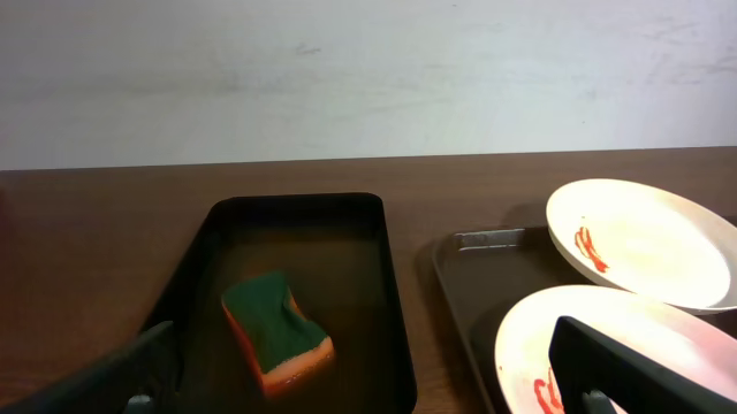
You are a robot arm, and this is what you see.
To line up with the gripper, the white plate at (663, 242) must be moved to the left in this image.
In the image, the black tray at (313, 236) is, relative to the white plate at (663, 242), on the left.
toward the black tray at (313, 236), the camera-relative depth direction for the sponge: farther
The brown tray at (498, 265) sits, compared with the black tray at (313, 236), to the right in the photo.
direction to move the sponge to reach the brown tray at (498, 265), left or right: right
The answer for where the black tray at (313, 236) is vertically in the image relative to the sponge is up.
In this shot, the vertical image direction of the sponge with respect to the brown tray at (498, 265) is down.
